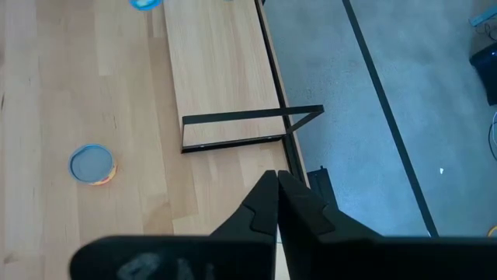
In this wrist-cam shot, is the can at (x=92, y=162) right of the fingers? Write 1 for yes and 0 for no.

0

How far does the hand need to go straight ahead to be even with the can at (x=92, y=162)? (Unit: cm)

26.6 cm.

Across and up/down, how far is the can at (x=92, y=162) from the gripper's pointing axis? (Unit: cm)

Left by 26.2 cm, down by 12.3 cm.

